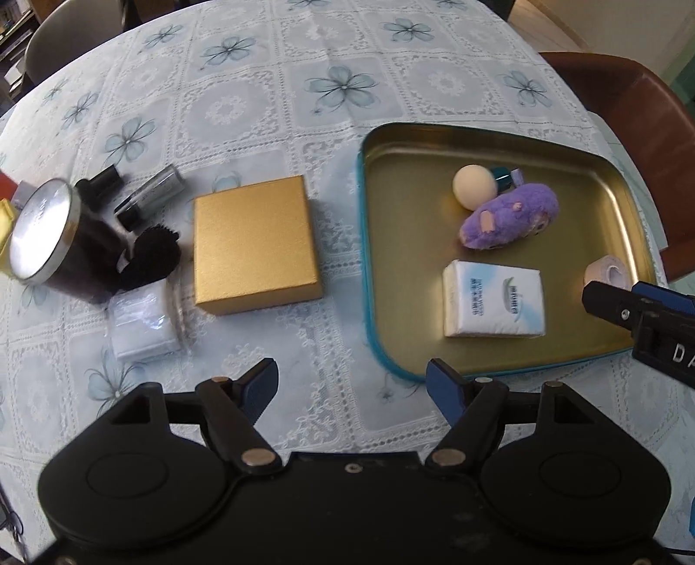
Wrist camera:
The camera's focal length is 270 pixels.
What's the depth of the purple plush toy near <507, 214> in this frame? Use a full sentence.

The purple plush toy near <507, 214> is at a depth of 8 inches.

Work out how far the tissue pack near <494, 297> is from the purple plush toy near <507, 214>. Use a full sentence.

The Euclidean distance from the tissue pack near <494, 297> to the purple plush toy near <507, 214> measures 3 inches.

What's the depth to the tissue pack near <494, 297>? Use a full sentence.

The estimated depth of the tissue pack near <494, 297> from the camera is 7 inches.

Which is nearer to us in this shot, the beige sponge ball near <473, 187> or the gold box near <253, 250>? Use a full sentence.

When the beige sponge ball near <473, 187> and the gold box near <253, 250> are compared by distance to the camera, the closer is the gold box.

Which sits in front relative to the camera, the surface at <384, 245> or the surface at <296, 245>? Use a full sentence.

Between the surface at <384, 245> and the surface at <296, 245>, the one closer to the camera is the surface at <296, 245>.

